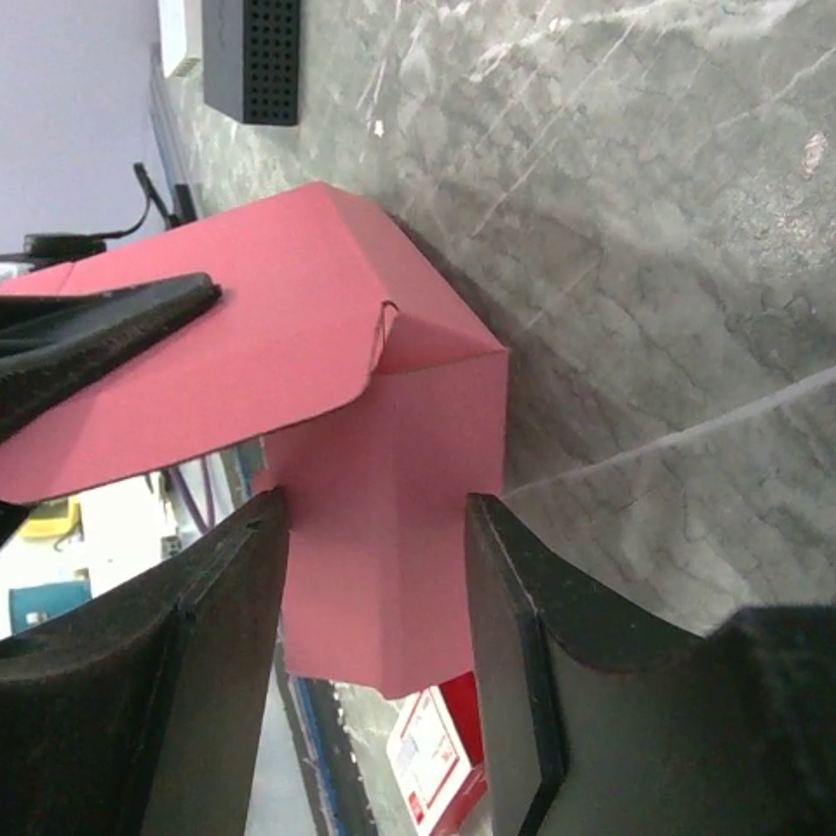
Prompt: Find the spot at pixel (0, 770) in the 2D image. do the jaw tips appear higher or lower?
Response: Higher.

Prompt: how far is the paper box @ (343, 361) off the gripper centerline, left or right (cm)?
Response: 0.5 centimetres to the left.

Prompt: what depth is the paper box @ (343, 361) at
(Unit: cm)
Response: Around 13.3 centimetres.

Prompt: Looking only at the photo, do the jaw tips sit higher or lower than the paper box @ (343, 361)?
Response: Lower.

